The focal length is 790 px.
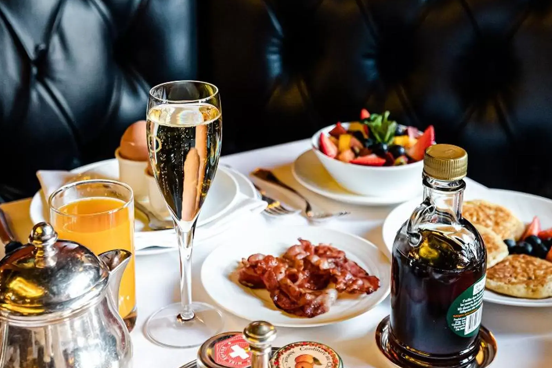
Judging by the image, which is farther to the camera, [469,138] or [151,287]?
[469,138]

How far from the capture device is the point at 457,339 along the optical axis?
2.28 feet

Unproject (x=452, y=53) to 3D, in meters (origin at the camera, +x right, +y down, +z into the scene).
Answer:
(0.33, -0.25, 1.46)

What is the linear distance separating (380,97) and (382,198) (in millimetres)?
567

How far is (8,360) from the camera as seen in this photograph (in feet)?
1.98

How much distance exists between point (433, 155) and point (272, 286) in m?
0.25

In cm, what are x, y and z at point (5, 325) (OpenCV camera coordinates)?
(-20, 10, 60)

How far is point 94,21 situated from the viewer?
5.08 ft

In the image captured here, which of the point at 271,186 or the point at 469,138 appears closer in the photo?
the point at 271,186

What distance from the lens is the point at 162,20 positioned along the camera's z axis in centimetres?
161

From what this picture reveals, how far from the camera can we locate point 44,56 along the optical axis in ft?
4.99

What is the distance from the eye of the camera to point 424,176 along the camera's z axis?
2.18ft

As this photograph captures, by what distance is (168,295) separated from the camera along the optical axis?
843 mm

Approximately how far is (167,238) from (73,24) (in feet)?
2.53

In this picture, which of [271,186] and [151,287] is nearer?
[151,287]

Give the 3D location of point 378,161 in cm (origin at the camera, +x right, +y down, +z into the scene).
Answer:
(14, -3, 105)

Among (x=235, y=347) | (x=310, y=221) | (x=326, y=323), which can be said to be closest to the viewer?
(x=235, y=347)

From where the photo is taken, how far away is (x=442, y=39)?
1.46 metres

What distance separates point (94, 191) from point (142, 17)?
870 millimetres

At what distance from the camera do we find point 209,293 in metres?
0.81

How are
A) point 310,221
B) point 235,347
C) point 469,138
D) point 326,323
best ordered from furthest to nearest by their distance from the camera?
point 469,138 > point 310,221 > point 326,323 > point 235,347

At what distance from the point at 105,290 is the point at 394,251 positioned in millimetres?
256

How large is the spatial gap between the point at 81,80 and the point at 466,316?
1.09m
